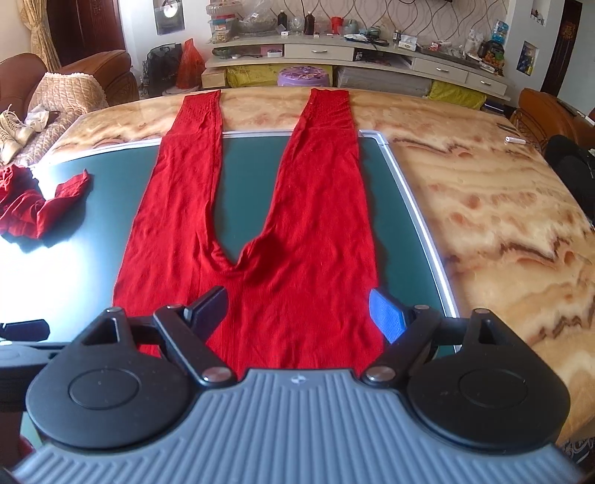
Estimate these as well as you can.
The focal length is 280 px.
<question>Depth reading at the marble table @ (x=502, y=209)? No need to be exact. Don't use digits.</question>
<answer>forty-one centimetres</answer>
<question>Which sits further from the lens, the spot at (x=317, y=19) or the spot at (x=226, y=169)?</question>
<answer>the spot at (x=317, y=19)</answer>
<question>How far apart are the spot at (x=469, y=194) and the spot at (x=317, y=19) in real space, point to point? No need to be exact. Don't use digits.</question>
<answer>one hundred eighty-nine centimetres</answer>
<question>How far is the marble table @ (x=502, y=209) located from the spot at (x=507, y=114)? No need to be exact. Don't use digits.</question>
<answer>two hundred twenty-eight centimetres</answer>
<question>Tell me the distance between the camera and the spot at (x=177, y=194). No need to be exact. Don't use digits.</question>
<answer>thirty-eight centimetres</answer>
